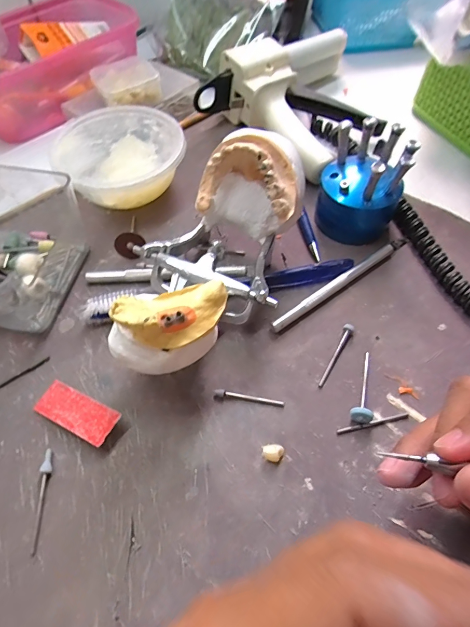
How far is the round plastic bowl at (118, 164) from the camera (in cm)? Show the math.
Endpoints: (49, 157), (184, 157)
Actual size ≈ 11.2 cm
Size in the image = 184 - 49 = 135 px
Focal length ≈ 380 px
Depth = focal length · actual size / size in the image = 380 · 11.2 / 135 = 31.5 cm
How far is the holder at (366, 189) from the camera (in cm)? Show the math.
Endpoints: (397, 123), (351, 245)
Actual size ≈ 9.6 cm
Size in the image = √((397 - 351)² + (245 - 123)²) = 130 px
Depth = focal length · actual size / size in the image = 380 · 9.6 / 130 = 28.1 cm
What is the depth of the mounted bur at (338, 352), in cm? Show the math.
Endpoints: (350, 324), (322, 388)
Actual size ≈ 4.5 cm
Size in the image = √((350 - 322)² + (388 - 324)²) = 70 px
Depth = focal length · actual size / size in the image = 380 · 4.5 / 70 = 24.4 cm
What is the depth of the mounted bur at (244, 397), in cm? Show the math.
Endpoints: (213, 393), (284, 403)
Actual size ≈ 4.3 cm
Size in the image = √((284 - 213)² + (403 - 393)²) = 72 px
Depth = focal length · actual size / size in the image = 380 · 4.3 / 72 = 22.7 cm
